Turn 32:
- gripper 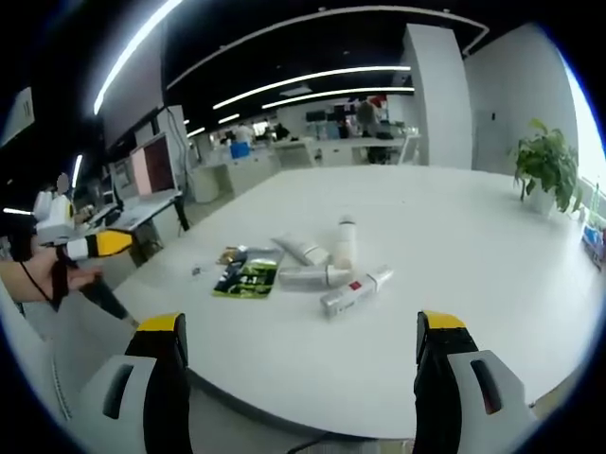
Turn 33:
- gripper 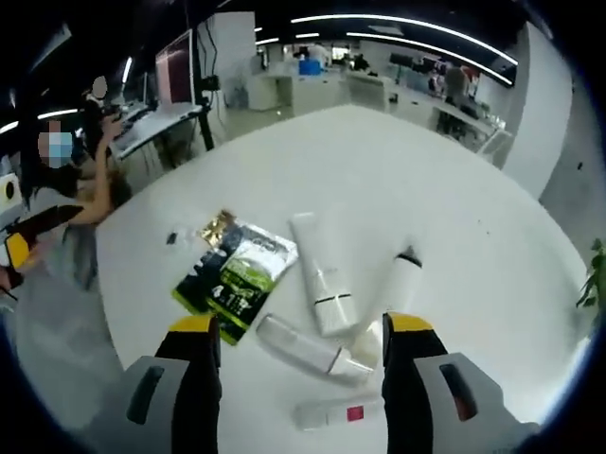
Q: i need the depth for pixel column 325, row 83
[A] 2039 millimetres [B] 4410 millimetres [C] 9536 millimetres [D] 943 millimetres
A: [A]
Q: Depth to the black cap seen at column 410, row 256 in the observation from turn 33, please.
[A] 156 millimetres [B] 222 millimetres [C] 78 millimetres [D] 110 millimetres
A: [B]
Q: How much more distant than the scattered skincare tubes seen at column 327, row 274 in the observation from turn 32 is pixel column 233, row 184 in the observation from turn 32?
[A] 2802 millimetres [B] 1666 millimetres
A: [A]
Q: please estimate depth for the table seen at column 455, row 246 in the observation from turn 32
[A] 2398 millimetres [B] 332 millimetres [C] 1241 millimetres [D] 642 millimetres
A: [B]
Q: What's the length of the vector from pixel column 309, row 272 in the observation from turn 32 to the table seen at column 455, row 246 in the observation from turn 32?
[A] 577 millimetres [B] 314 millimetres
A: [B]
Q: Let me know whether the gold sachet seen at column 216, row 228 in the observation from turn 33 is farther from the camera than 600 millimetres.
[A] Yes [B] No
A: [B]
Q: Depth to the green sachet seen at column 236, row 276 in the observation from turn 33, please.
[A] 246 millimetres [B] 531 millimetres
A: [A]
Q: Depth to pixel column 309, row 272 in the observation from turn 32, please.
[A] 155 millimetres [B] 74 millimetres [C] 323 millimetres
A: [C]
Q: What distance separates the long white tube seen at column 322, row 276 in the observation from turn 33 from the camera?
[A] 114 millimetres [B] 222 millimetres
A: [B]
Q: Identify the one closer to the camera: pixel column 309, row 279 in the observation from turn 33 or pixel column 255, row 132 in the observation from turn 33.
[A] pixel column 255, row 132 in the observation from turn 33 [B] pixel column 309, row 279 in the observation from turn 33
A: [B]
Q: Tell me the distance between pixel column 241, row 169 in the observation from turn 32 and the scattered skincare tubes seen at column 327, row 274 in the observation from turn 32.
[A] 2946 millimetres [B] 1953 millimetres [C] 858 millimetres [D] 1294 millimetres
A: [A]
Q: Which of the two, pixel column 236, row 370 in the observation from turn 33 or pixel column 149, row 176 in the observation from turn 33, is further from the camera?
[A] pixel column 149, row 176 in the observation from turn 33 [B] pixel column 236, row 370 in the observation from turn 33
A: [A]
